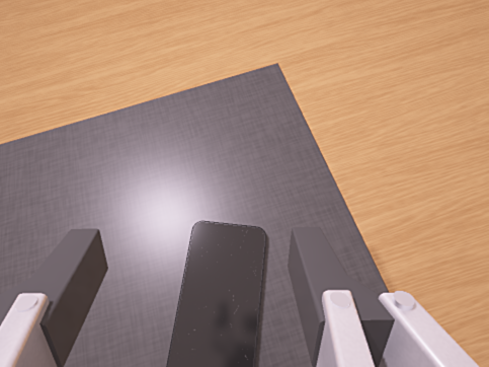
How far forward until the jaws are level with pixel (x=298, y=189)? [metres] 0.209
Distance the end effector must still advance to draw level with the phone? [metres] 0.124
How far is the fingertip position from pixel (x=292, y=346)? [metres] 0.223
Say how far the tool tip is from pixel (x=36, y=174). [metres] 0.345
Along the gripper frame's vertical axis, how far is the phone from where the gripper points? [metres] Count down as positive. +0.164
